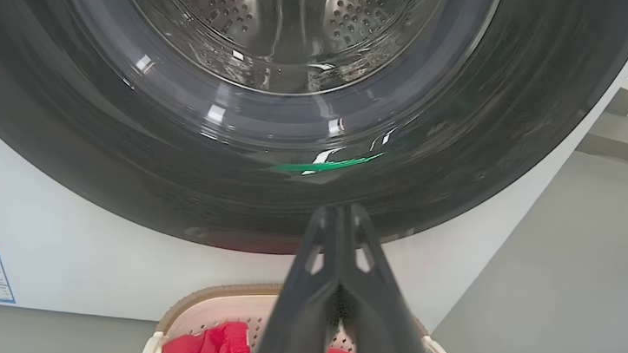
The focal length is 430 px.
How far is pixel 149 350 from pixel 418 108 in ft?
1.04

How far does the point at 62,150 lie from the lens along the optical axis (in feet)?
1.06

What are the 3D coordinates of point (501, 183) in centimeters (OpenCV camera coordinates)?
(15.5, 0.6, 34.7)

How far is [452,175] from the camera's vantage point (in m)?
0.35

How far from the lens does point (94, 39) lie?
0.31 m

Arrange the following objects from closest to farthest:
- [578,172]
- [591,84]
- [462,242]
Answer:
[591,84] → [462,242] → [578,172]

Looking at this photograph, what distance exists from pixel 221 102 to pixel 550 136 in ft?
0.88

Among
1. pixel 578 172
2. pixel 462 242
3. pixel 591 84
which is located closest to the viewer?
pixel 591 84

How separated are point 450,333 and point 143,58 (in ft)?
1.88

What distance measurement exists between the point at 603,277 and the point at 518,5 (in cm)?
80.4

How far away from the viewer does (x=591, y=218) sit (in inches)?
39.67

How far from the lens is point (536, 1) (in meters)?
0.26

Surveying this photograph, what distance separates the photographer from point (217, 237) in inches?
15.31

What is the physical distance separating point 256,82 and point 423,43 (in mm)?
144

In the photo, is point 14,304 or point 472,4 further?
point 14,304

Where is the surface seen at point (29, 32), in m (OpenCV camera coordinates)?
(-0.184, -0.094, 0.275)

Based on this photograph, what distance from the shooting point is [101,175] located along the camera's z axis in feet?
1.12

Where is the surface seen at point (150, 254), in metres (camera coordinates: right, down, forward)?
(-0.168, 0.080, 0.455)

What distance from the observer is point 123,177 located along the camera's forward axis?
0.34 m

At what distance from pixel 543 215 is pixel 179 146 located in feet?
2.96

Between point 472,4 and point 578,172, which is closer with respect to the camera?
point 472,4

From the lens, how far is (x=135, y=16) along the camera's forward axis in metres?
0.32
